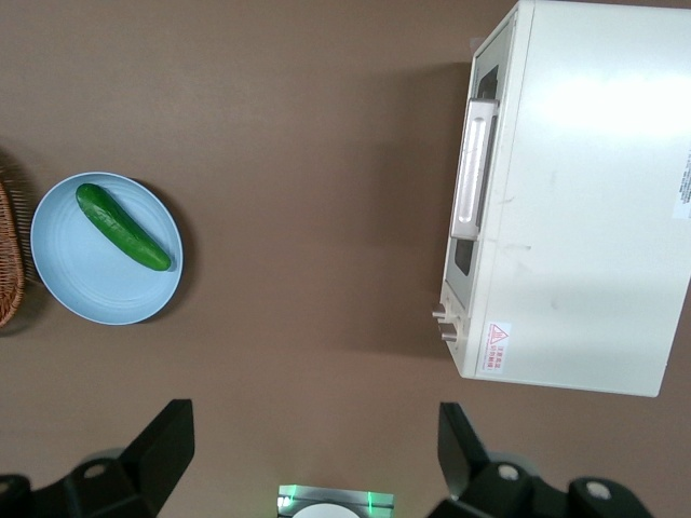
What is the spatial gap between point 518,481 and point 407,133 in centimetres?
53.8

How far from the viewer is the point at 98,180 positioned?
1.937ft

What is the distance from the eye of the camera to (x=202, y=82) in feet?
1.87

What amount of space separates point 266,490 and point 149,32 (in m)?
0.73

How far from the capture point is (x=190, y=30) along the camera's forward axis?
557 millimetres

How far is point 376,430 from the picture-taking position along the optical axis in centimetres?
67.6

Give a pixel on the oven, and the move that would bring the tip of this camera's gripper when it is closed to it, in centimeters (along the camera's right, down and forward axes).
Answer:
[583, 194], offset (22.4, -11.3, 22.5)

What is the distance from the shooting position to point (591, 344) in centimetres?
41.2

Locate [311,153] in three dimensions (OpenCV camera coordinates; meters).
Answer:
(-0.055, -0.149, 0.587)

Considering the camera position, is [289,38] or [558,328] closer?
[558,328]

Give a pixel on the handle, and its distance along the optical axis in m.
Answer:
[472,162], 0.396 m

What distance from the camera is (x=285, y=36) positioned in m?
0.56

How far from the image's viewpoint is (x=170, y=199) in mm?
606

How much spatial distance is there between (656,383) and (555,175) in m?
0.24

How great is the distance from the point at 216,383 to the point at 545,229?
0.54m

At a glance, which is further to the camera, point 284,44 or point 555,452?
point 555,452

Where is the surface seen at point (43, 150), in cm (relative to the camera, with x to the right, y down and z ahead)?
(-44.4, -15.8, 59.6)

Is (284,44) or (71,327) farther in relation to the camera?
(71,327)

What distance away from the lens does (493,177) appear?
1.257 ft
